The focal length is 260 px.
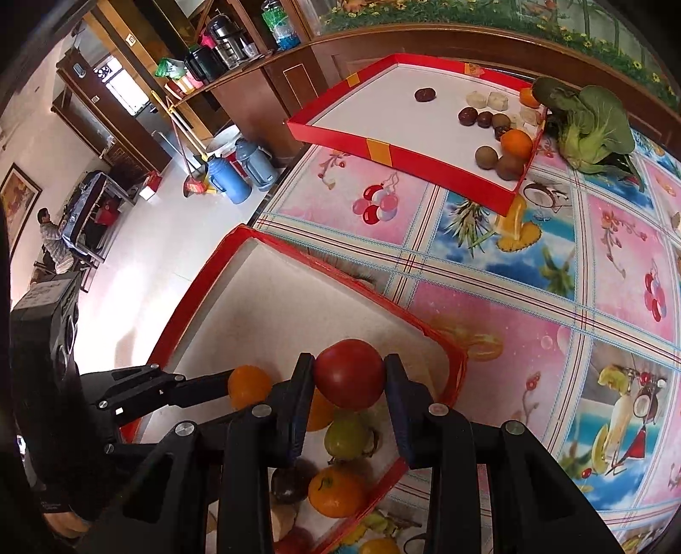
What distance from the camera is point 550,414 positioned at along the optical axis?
12.1 centimetres

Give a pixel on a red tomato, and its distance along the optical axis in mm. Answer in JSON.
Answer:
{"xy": [350, 373], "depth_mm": 103}

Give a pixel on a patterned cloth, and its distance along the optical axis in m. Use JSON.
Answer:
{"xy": [553, 265], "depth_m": 0.156}

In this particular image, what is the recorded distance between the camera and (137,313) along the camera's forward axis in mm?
1478

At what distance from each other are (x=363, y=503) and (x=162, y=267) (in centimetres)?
199.5

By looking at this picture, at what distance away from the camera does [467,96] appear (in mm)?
233

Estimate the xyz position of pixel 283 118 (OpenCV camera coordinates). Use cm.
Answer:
(-33.1, -90.6, 111.0)

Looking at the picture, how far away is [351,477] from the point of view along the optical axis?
0.411 feet

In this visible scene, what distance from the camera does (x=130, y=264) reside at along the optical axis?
1803mm

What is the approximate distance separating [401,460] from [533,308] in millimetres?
134

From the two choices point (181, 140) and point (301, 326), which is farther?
point (181, 140)

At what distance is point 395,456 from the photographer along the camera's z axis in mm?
140

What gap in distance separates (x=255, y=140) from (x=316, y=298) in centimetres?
154.7

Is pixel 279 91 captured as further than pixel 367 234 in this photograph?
Yes

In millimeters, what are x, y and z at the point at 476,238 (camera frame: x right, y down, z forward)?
(101, -43, 184)

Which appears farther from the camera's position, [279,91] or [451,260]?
[279,91]

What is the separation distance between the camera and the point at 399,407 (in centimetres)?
8.4

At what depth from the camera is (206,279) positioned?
0.661 ft

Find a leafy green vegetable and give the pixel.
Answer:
[591,124]

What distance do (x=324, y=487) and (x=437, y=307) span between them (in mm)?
138
